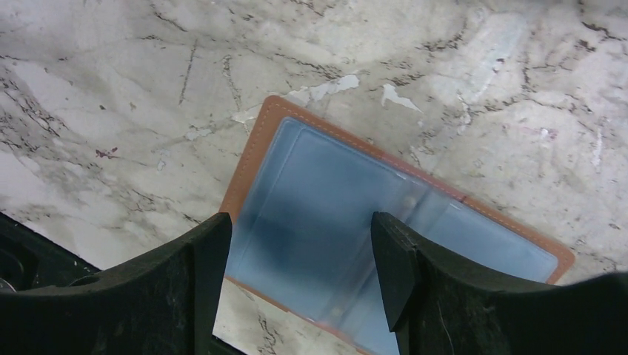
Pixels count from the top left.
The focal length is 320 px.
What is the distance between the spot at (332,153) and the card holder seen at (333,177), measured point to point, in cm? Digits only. 1.2
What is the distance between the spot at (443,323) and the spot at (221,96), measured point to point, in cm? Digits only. 13.4
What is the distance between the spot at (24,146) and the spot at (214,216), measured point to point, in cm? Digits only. 13.8
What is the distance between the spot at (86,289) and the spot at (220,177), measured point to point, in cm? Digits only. 10.7
